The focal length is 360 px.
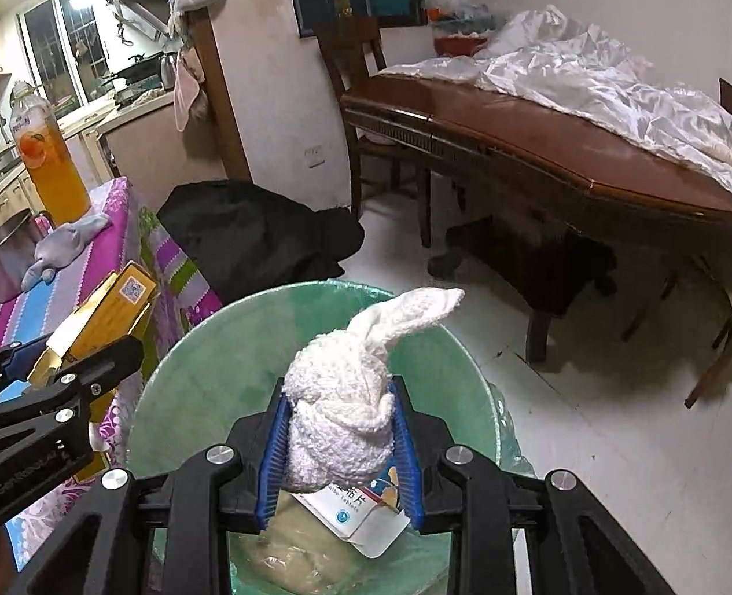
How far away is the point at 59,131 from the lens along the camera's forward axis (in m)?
0.40

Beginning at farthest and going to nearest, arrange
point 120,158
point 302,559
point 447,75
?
point 120,158, point 447,75, point 302,559

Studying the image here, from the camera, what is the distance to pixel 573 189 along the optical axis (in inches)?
14.16

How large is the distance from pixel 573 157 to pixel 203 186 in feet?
4.93

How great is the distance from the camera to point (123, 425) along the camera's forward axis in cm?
20.3

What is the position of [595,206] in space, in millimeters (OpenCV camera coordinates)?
(272, -105, 346)

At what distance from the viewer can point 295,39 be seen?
3.843 ft

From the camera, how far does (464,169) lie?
20.57 inches

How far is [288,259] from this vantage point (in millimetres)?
1289

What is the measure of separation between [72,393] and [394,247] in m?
1.45

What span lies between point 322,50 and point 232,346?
1387mm

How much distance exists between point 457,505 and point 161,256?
2.598 feet

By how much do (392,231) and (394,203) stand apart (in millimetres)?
248

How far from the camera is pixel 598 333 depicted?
1046 millimetres

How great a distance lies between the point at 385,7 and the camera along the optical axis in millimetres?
1351

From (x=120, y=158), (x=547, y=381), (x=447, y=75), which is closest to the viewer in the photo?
(x=447, y=75)

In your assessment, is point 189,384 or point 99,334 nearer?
point 99,334

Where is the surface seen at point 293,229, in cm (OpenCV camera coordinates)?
(-29.4, -27.7, 140.6)

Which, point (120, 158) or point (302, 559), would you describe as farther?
point (120, 158)

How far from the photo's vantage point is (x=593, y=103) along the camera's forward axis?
49.0 centimetres

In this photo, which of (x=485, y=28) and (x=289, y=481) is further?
(x=485, y=28)

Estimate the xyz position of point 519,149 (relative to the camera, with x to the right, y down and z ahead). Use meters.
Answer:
(0.206, -0.193, 0.409)

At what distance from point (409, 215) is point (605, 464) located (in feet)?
4.40
